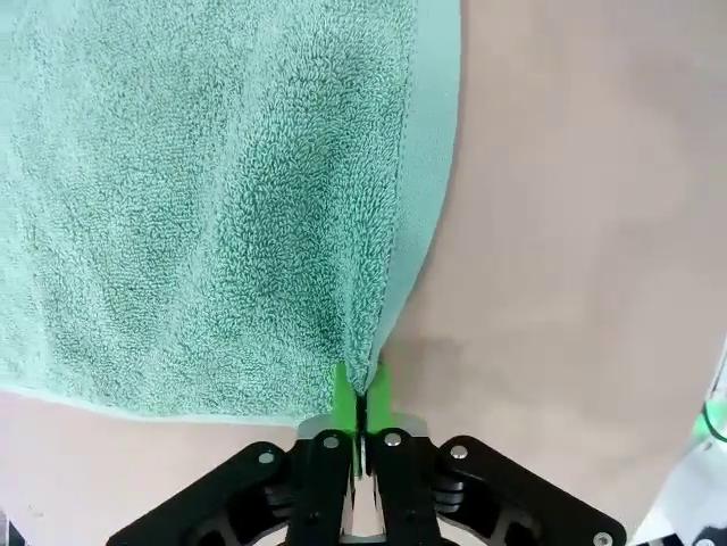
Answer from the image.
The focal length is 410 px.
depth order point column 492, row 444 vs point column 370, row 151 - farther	point column 492, row 444
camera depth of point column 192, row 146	125 mm
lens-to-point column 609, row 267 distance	137 mm
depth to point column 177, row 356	156 mm
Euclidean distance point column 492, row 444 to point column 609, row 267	91 mm
